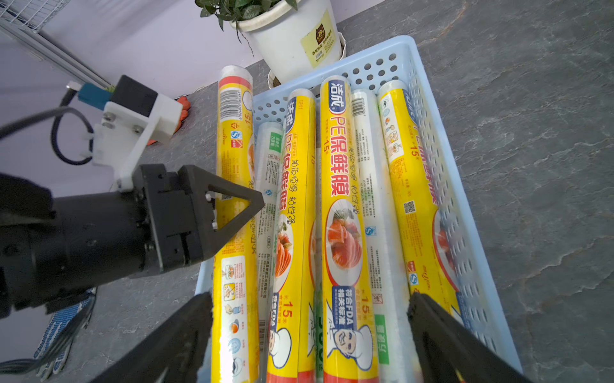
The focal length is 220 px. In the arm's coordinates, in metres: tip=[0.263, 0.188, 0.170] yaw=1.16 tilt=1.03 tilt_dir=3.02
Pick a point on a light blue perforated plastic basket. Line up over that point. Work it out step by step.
Light blue perforated plastic basket: at (391, 60)
Going straight down, the gripper lands at: (354, 311)
Error right in the image ≈ 0.067 m
Error up in the image ≈ 0.253 m
Image right, in the arm's axes = (cos(yaw), sin(yaw)) = (cos(1.16), sin(1.16)) = (0.399, 0.917)
Image up, in the arm's axes = (-sin(yaw), cos(yaw)) = (-0.917, 0.399)
Move = error right · image right + error up · image up = 0.067 · (0.399, 0.917) + 0.253 · (-0.917, 0.399) = (-0.205, 0.162) m
Goal = tip + move = (0.263, 0.188) + (-0.205, 0.162) = (0.058, 0.350) m
Distance to move = √((-0.205)² + 0.162²) = 0.261 m
Lined up before moving (within 0.02 m)? 0.261 ≥ 0.02, so no
